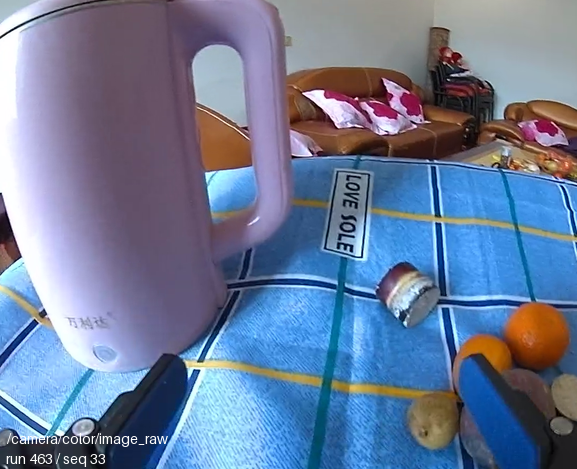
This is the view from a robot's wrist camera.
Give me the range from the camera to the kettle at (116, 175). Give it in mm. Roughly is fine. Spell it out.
One hundred forty millimetres.
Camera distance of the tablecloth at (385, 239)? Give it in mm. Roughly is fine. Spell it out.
Two hundred fifty-four millimetres.
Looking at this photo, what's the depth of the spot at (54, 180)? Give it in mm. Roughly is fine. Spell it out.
One hundred twenty-four millimetres.
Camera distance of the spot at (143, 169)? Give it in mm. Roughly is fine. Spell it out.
One hundred fifty millimetres.
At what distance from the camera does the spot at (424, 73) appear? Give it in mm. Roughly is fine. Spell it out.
Three thousand five hundred eighty-three millimetres.
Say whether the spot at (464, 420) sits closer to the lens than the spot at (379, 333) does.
Yes.
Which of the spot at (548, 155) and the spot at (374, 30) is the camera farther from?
The spot at (374, 30).
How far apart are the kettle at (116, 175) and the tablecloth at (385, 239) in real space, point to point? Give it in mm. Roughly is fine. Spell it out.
One hundred ninety-eight millimetres.
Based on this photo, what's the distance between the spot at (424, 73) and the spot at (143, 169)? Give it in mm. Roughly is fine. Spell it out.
Four thousand three hundred sixty-six millimetres.
